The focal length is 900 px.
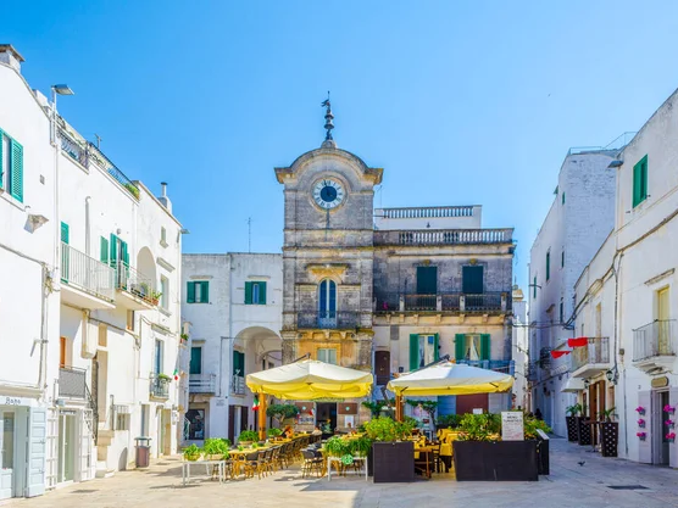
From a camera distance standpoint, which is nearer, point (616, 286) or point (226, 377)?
point (616, 286)

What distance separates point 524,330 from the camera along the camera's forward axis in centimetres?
6124

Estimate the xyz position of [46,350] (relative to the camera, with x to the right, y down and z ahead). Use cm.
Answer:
(-557, 184, 1722)

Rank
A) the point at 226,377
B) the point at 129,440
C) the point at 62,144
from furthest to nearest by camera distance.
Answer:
the point at 226,377
the point at 129,440
the point at 62,144

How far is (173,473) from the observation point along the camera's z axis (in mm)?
21063

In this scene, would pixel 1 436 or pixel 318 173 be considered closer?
pixel 1 436

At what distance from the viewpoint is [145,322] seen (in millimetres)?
25921

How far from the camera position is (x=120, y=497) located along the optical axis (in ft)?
51.7

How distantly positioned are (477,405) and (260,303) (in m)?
10.6

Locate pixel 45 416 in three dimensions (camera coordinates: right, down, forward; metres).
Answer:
(-5.49, 3.04, 16.92)

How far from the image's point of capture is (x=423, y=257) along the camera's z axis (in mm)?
40439

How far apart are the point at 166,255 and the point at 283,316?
11822 millimetres

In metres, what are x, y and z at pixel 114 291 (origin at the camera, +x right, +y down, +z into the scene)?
(-5.22, 0.88, 20.93)

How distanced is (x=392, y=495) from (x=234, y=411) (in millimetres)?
26731

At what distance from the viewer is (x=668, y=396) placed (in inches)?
842

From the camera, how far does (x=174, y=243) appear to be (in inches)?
1169

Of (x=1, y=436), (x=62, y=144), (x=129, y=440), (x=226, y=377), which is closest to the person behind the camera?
(x=1, y=436)

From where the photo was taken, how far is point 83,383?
1994 centimetres

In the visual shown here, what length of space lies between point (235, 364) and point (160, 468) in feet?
57.4

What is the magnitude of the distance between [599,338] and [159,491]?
14785 mm

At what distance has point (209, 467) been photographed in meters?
19.0

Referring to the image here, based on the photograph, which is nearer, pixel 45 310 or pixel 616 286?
pixel 45 310

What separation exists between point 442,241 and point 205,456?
79.1ft
